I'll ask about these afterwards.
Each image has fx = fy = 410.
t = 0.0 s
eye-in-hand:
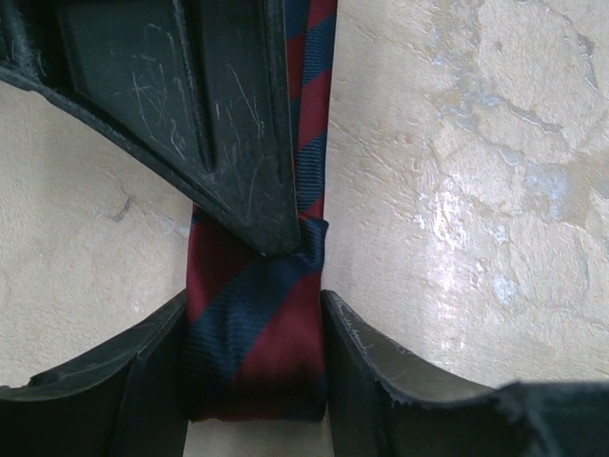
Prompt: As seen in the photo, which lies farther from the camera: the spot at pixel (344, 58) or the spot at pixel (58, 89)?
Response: spot at pixel (344, 58)

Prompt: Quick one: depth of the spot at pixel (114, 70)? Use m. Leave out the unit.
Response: 0.095

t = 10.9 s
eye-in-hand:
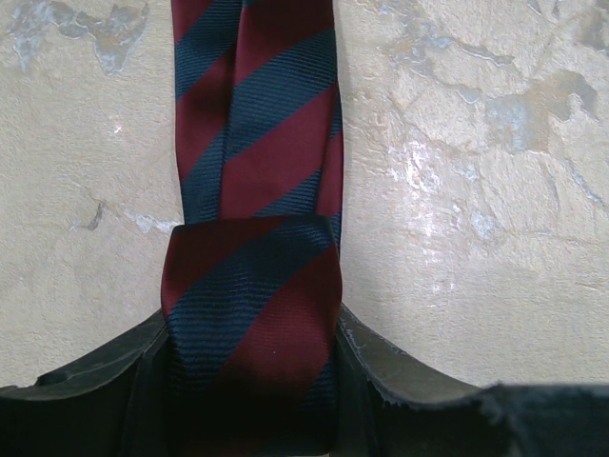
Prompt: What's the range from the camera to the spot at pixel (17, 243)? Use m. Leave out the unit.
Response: 0.153

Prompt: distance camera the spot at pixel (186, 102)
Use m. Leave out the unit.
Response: 0.157

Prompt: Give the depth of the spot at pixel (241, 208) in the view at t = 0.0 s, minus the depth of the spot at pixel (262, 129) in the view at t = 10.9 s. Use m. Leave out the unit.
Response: -0.041

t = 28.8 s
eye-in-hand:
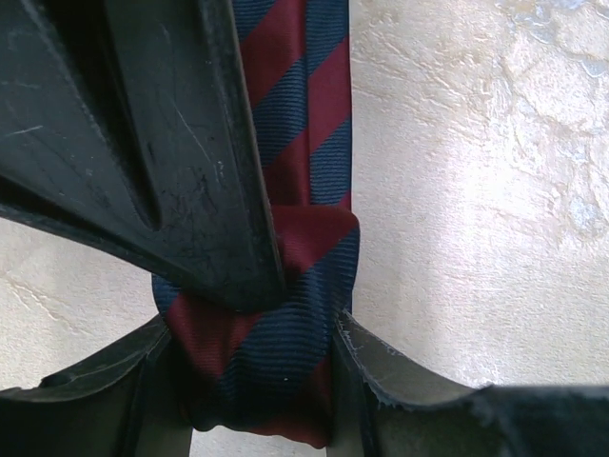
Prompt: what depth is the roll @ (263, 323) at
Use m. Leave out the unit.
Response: 0.106

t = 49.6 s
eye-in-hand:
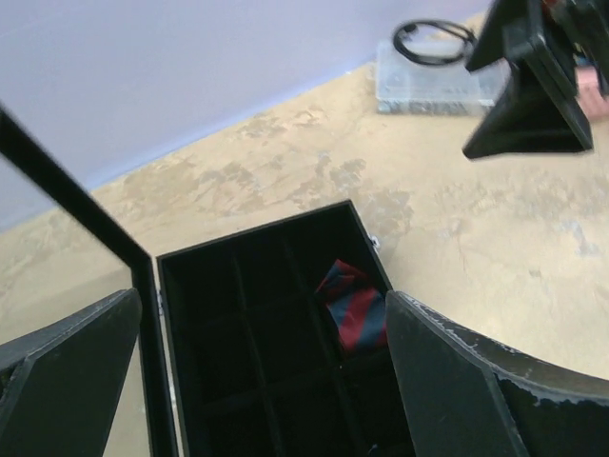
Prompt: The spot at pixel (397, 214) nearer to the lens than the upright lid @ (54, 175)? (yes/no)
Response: no

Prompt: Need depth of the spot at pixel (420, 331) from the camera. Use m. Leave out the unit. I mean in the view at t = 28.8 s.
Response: 0.154

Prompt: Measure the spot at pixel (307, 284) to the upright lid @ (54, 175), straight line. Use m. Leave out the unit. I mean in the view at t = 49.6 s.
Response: 0.292

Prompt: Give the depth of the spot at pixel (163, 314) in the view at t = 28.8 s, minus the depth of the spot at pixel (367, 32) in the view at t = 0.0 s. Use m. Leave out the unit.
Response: -0.076

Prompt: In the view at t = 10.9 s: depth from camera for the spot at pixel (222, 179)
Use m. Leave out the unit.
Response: 0.151

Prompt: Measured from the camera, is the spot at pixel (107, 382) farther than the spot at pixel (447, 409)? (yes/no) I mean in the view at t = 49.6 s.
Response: yes

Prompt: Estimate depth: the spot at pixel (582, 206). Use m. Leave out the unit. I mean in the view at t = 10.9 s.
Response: 0.166

